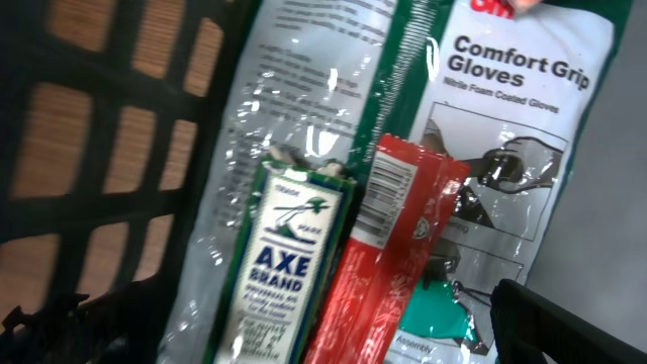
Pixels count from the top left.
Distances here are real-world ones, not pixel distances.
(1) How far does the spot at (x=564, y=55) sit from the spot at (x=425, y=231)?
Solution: Approx. 7.9 cm.
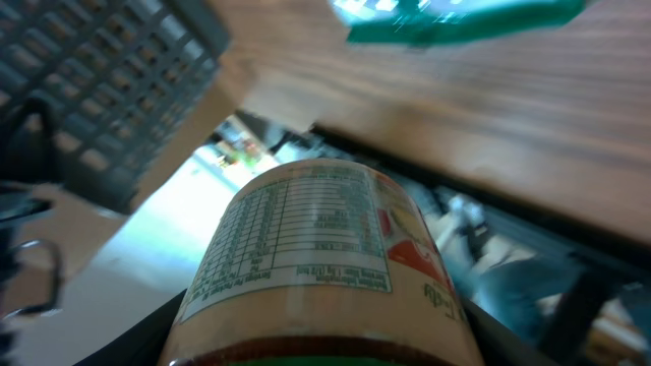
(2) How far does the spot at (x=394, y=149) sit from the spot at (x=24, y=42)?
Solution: Approx. 39.7 cm.
